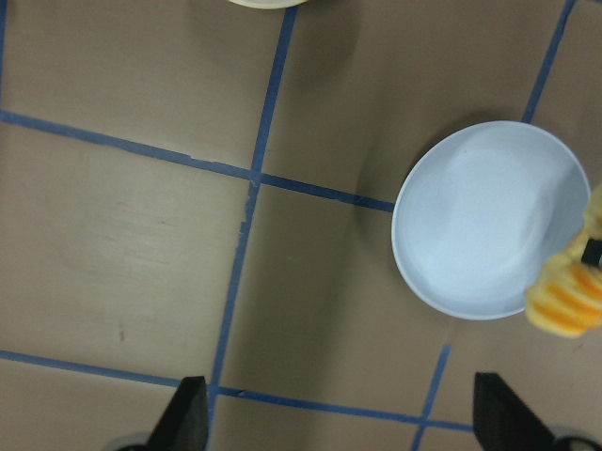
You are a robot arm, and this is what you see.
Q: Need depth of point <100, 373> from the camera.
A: 0.463 metres.
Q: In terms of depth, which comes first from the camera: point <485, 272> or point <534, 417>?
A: Point <534, 417>.
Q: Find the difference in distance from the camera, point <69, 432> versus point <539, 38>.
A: 0.073 metres.
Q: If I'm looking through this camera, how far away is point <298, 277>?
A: 0.450 metres.
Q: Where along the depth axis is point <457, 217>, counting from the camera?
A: 0.443 metres.
